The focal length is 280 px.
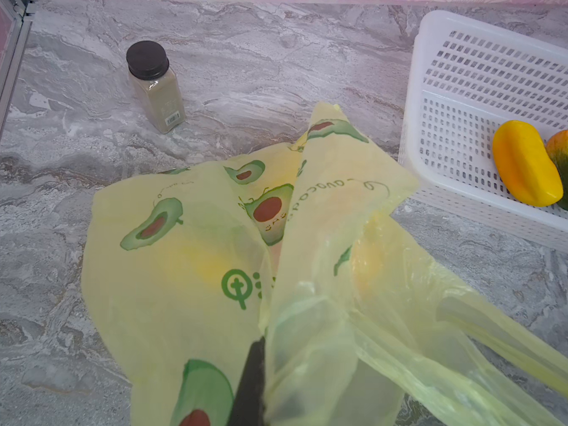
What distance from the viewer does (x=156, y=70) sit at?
11.61 inches

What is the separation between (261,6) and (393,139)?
1.070ft

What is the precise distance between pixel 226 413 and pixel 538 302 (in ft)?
1.340

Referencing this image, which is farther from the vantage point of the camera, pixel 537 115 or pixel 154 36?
pixel 537 115

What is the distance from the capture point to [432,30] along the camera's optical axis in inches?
15.59

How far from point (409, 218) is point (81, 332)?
0.415 m

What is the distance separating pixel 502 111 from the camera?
476mm

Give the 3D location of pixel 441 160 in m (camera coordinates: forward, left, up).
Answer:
(0.436, -0.234, 0.075)

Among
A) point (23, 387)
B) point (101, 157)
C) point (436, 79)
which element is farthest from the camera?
point (436, 79)

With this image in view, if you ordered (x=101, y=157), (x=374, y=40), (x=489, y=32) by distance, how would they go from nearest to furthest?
(x=101, y=157) < (x=489, y=32) < (x=374, y=40)

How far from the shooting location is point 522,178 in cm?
40.5

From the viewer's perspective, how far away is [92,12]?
0.432 meters

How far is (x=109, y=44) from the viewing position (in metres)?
0.416

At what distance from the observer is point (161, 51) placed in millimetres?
298

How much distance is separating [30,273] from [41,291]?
0.077 feet

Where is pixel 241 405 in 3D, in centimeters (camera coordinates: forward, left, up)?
(6.9, 1.0, -4.2)

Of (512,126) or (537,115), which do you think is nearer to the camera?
(512,126)

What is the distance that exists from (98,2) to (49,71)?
0.501 ft

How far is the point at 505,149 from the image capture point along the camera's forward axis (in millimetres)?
426

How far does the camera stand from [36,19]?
0.411m

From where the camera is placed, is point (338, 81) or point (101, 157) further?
point (338, 81)

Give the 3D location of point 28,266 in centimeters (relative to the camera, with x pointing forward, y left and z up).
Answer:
(30.6, 28.7, -5.6)

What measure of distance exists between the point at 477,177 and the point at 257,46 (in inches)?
15.50
